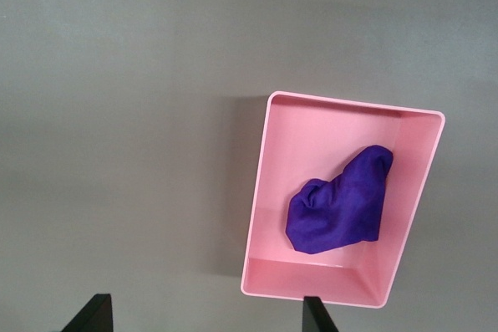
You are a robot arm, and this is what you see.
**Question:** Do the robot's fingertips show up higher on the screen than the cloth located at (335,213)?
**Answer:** no

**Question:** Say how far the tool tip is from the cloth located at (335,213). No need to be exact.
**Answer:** 417 mm

